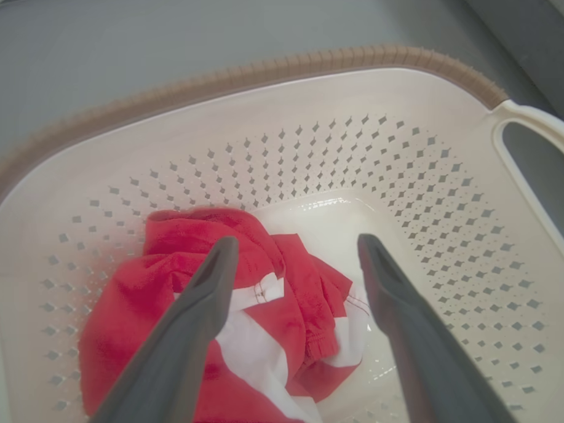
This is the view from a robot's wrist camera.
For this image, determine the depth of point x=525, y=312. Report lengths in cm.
Around 16.3 centimetres.
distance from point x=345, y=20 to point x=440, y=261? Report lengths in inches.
Looks like 14.6 inches.
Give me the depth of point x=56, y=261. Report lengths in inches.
8.1 inches.
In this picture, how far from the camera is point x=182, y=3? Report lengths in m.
Looks like 0.415 metres.
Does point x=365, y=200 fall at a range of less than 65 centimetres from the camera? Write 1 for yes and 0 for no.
1
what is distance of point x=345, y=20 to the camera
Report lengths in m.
0.426 metres.
